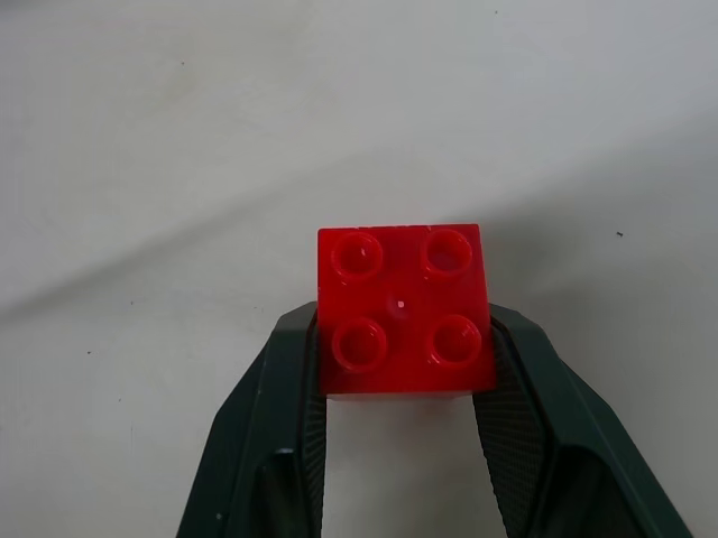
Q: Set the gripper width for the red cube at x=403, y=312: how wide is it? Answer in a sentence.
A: A gripper closing on the red cube at x=403, y=312 needs an opening of about 3.0 centimeters.
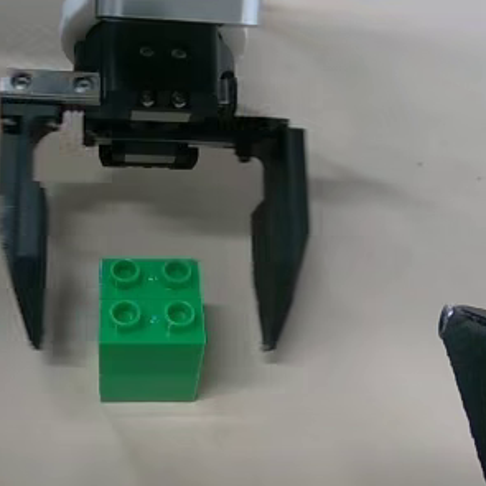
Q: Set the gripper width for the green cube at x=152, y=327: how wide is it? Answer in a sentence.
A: A gripper closing on the green cube at x=152, y=327 needs an opening of about 3.0 centimeters.
